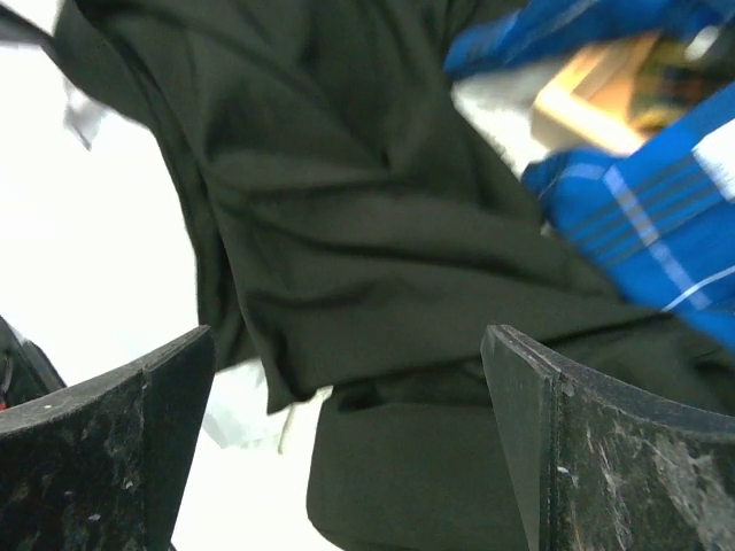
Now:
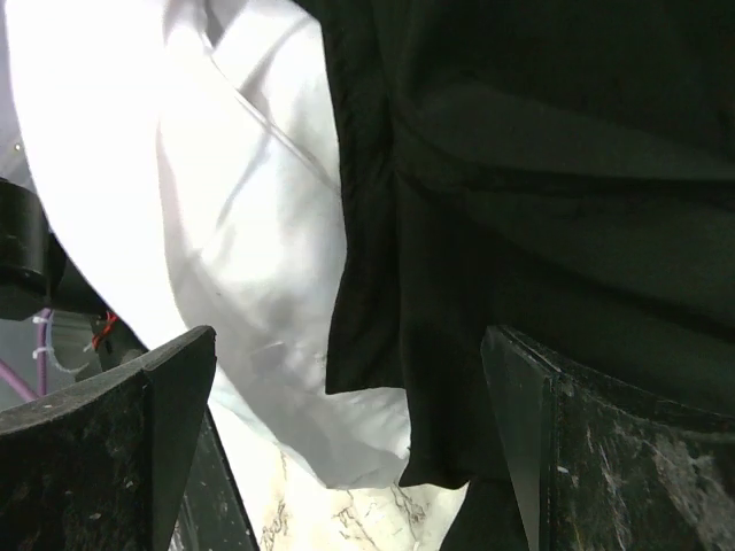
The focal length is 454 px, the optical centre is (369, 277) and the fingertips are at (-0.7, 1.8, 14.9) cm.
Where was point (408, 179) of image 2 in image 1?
[219, 205]
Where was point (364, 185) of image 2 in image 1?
[196, 215]
